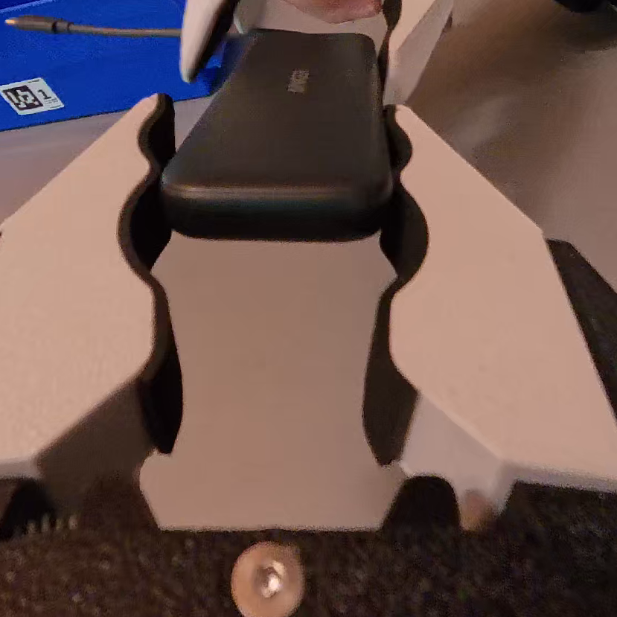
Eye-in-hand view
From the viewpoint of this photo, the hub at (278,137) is 108 millimetres away.
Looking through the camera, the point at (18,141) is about 430 millimetres away.
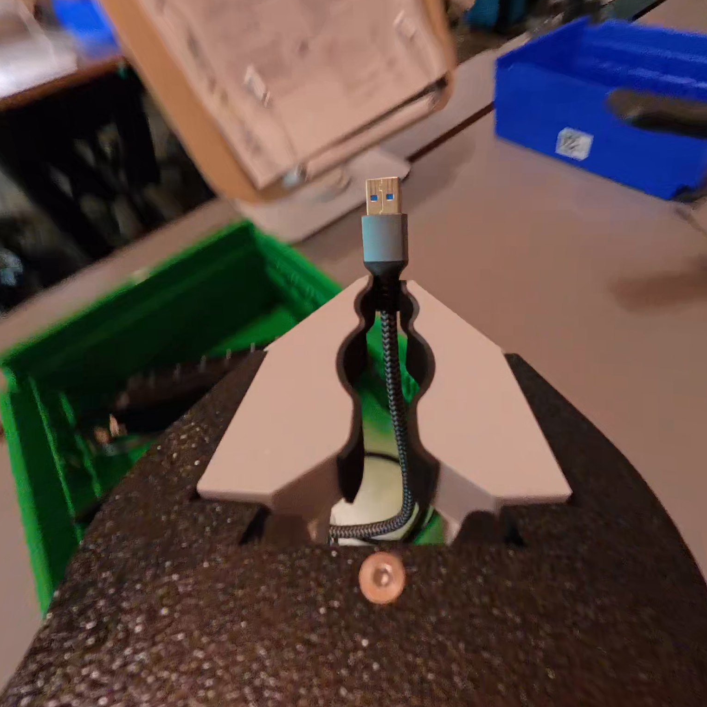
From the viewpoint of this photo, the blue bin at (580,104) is 401 millimetres away.
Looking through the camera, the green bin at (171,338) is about 359 millimetres away.
